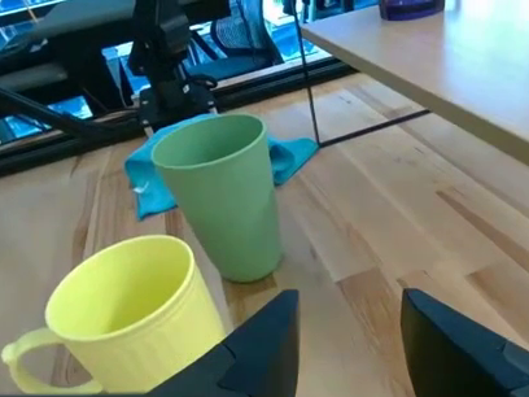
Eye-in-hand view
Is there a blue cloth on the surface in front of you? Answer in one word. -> Yes
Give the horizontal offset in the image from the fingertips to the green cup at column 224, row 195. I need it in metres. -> left: 0.075
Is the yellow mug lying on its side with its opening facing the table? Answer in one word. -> No
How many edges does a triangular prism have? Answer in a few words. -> It has nine edges.
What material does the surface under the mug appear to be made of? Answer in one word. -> Wood
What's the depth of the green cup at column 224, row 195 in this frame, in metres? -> 0.295
